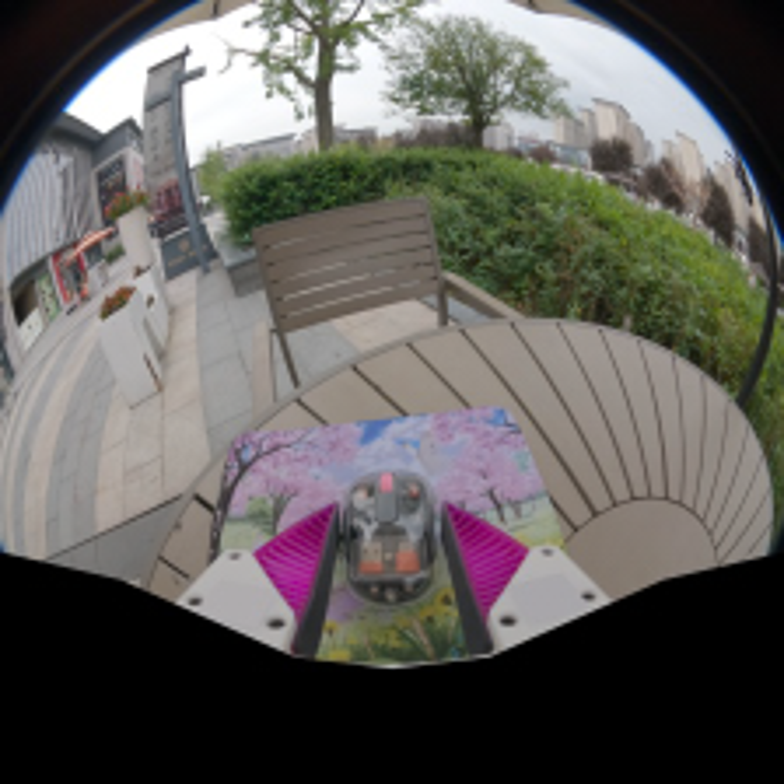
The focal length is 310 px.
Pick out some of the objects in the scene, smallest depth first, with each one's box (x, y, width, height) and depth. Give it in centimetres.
- green tree: [245, 497, 31, 39]; 21.5 cm
- cherry blossom mouse pad: [210, 410, 354, 255]; 24.3 cm
- brown slatted chair: [252, 200, 266, 185]; 76.4 cm
- white planter: [133, 266, 35, 91]; 186.2 cm

